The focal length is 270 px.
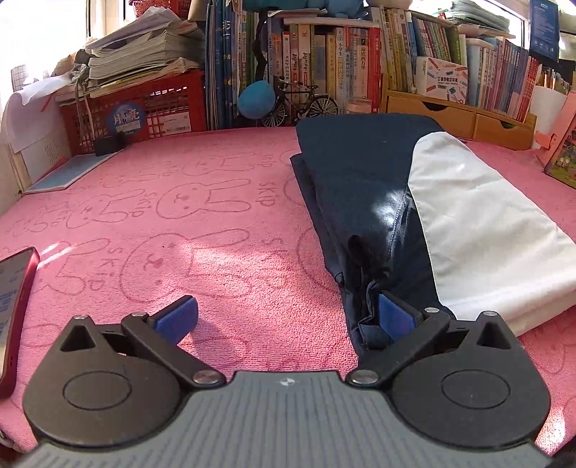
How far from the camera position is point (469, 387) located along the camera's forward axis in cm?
4.6

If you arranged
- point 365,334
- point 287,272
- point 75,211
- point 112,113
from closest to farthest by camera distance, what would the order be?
1. point 365,334
2. point 287,272
3. point 75,211
4. point 112,113

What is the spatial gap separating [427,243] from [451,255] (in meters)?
0.020

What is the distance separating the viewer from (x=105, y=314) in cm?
14.4

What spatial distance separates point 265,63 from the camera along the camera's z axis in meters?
0.442

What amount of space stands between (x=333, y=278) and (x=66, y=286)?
0.209 meters

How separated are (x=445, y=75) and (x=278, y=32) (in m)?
0.366

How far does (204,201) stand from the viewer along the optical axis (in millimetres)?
264

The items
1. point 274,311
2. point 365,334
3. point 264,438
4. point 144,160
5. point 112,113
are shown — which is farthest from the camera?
point 112,113

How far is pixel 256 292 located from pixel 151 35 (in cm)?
50.1

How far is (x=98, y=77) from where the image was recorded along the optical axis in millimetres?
374

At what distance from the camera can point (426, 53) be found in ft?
1.542

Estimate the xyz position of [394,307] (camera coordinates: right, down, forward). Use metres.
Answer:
(0.047, 0.032, 0.108)

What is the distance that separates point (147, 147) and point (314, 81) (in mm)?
364

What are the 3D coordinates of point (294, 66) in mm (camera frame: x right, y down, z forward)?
(16, -343, 477)

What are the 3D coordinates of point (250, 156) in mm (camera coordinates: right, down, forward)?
(-51, -108, 368)

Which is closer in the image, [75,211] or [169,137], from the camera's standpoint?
[75,211]

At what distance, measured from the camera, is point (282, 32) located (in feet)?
1.412

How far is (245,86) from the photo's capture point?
46.6 cm

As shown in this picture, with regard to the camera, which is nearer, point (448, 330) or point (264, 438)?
point (264, 438)

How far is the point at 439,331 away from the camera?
76mm

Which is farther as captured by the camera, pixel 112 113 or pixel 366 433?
pixel 112 113

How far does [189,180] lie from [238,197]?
8.2cm
